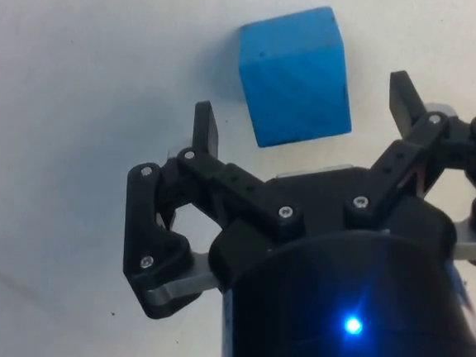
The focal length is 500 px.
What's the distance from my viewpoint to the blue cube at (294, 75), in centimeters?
The depth is 23.6 cm.
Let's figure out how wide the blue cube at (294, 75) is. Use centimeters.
4.8 cm, roughly.
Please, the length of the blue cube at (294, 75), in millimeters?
I'd guess 68 mm.
